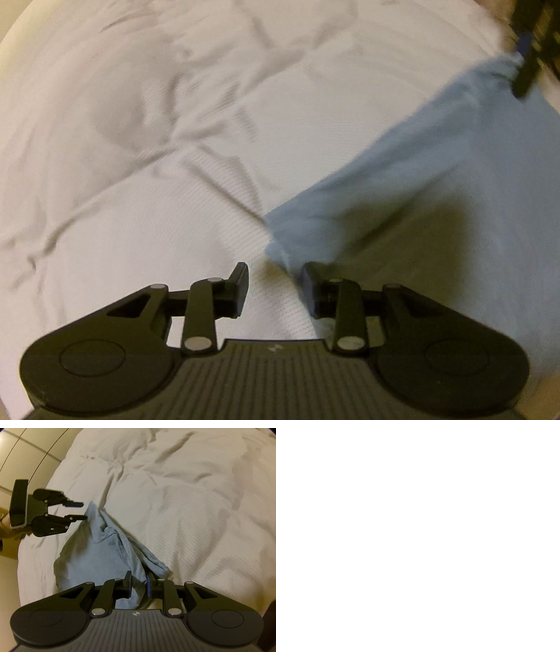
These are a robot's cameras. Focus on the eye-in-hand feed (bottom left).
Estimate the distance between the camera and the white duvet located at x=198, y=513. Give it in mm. Seen from the camera, the white duvet located at x=198, y=513 lies at a depth of 161 mm.
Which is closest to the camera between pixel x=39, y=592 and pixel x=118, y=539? Of pixel x=39, y=592 and pixel x=118, y=539, the camera is closer to pixel x=118, y=539.
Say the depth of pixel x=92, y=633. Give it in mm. The camera sees pixel x=92, y=633 at a depth of 41 mm.
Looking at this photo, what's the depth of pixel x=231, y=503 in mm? Measured from the camera, pixel x=231, y=503 is 134 mm away.
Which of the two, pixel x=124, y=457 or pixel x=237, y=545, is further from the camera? Comparing pixel x=124, y=457 with pixel x=237, y=545, the object at greater depth is pixel x=124, y=457.
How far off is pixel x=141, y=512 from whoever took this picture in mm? From the lens, pixel x=141, y=512 is about 221 mm away.
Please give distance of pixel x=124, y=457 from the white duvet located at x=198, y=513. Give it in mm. The Euclidean distance from pixel x=124, y=457 to the white duvet located at x=198, y=513 measures 282 mm.
